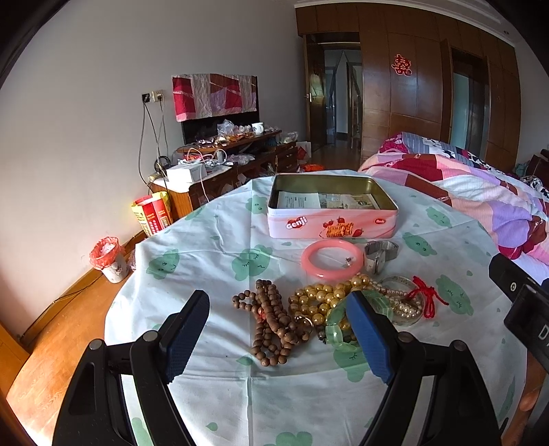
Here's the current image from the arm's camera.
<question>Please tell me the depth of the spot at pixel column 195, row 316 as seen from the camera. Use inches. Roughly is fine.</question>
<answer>about 4in</answer>
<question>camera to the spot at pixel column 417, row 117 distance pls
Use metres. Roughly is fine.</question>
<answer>about 2.06m</answer>
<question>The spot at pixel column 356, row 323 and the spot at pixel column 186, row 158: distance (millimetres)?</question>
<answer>about 1554mm</answer>
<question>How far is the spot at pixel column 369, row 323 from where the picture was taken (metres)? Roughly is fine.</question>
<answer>about 0.08m</answer>
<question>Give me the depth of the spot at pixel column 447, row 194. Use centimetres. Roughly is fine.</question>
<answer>about 51cm</answer>
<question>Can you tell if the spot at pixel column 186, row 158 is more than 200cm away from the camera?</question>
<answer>no</answer>
